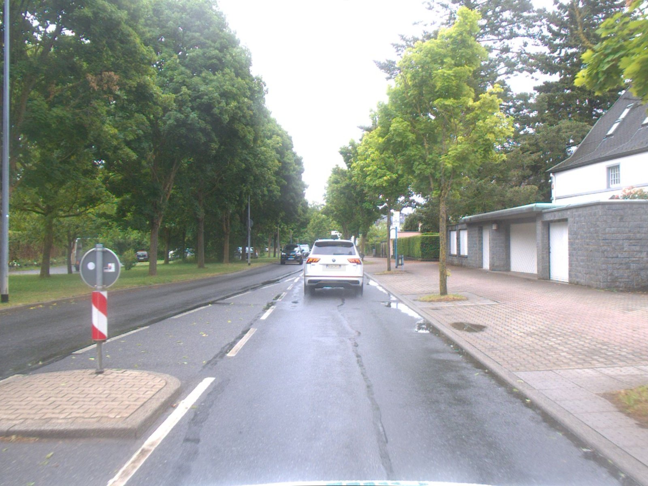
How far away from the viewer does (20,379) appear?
6853 millimetres

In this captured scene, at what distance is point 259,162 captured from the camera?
37.4m

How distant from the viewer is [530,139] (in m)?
39.9

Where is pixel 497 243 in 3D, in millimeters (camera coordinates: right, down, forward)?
(8037, 13, 30138)

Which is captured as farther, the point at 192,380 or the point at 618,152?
the point at 618,152

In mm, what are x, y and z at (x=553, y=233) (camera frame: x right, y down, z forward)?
(8181, -343, 23065)

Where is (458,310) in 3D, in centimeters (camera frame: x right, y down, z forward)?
(306, 145, 1477)

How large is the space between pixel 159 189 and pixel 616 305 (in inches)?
812

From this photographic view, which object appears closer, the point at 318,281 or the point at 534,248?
the point at 318,281

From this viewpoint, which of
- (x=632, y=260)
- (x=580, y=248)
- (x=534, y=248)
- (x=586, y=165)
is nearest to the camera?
(x=632, y=260)

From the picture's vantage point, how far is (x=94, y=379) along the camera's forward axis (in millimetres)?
6906

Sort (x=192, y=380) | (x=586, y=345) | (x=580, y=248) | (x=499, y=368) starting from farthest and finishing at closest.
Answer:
(x=580, y=248), (x=586, y=345), (x=499, y=368), (x=192, y=380)

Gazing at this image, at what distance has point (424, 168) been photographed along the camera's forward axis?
710 inches

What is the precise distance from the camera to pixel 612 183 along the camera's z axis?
3250 cm

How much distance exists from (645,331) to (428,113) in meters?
10.6

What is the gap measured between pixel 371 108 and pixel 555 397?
13826mm

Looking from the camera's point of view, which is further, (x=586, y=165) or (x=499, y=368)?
(x=586, y=165)

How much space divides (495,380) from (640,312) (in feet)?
22.1

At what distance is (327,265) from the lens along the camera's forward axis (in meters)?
19.0

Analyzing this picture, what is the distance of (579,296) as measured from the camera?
1608 centimetres

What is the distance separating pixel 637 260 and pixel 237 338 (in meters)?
12.7

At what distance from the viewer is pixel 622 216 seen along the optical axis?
18.1 m

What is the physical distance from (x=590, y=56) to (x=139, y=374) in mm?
5736
